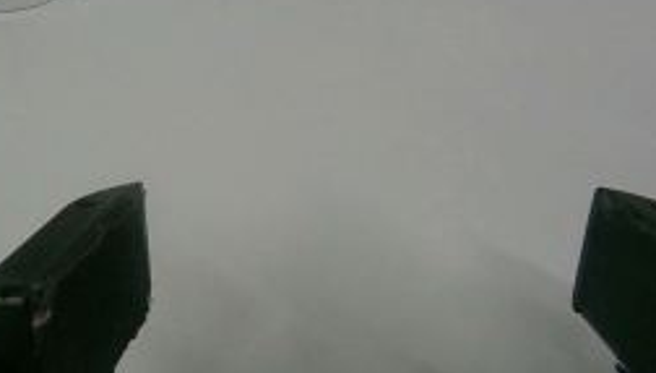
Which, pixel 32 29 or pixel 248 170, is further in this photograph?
pixel 32 29

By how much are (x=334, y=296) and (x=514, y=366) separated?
0.146ft

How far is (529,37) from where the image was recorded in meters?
0.22

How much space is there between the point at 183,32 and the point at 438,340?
154 mm

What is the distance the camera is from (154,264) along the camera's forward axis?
14.7 centimetres

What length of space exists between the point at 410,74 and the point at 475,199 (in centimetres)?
6.0

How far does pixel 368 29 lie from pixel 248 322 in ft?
0.43

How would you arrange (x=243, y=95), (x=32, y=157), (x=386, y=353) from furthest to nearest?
1. (x=243, y=95)
2. (x=32, y=157)
3. (x=386, y=353)

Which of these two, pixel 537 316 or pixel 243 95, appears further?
pixel 243 95

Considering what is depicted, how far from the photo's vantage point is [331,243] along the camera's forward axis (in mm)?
152

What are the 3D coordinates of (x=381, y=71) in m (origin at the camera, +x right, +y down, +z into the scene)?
(0.019, -0.041, 0.204)

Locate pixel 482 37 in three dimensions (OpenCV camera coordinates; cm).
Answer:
(5.9, -5.7, 22.0)

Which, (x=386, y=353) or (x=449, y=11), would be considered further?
(x=449, y=11)

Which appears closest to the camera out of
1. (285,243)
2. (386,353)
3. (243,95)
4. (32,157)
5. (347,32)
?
(386,353)

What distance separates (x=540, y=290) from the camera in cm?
14.4

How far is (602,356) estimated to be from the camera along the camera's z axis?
5.19 inches

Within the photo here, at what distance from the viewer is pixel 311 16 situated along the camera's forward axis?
22.9 cm

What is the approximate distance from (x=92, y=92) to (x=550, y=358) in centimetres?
16.5

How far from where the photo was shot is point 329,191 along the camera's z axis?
16.5cm

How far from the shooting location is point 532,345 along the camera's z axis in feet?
0.44

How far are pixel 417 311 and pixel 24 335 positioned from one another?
96mm

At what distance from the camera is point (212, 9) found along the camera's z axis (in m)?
0.23

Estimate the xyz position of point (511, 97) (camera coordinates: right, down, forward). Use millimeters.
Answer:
(62, -30, 195)
